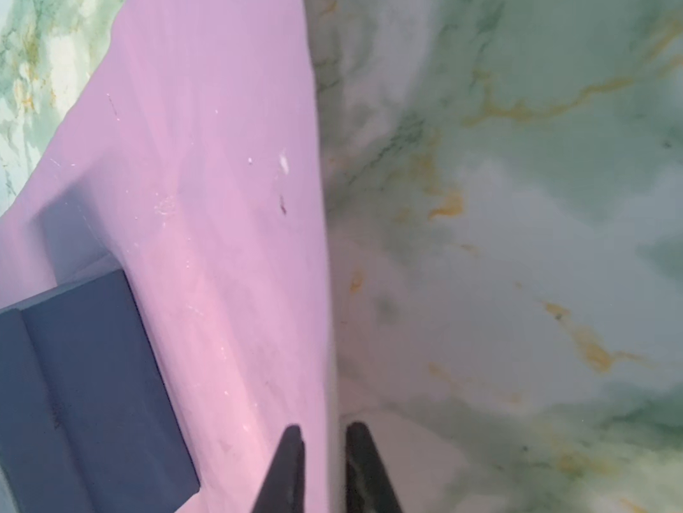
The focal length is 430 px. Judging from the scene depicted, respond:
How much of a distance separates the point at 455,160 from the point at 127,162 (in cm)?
15.4

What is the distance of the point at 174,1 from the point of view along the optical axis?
5.29 inches

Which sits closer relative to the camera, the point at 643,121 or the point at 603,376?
the point at 643,121

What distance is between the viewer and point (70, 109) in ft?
0.693

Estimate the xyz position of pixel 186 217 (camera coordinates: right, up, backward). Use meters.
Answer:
(-0.062, 0.016, -0.169)

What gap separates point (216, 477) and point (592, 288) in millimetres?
206

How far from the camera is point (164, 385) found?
9.15 inches

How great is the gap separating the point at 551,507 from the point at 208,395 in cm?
14.7

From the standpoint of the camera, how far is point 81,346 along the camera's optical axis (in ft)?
0.664

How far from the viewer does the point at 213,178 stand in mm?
148

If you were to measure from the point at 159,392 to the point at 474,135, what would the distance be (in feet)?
0.669

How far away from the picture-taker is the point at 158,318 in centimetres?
21.5

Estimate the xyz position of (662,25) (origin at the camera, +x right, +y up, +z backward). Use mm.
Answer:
(53, 36, -69)

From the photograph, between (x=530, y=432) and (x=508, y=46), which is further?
(x=530, y=432)

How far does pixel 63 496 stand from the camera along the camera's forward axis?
0.191 m

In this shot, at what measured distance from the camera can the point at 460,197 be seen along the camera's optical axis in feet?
0.329

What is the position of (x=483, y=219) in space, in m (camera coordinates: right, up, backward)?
(0.032, 0.009, -0.099)

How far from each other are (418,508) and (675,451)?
0.078 meters

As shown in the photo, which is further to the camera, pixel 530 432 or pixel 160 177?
pixel 160 177

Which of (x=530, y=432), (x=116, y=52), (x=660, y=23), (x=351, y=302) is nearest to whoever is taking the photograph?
(x=660, y=23)

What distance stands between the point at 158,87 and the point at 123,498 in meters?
0.176

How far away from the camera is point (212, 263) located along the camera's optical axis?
0.167 meters

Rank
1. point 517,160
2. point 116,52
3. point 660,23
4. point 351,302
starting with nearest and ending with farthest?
point 660,23 → point 517,160 → point 351,302 → point 116,52
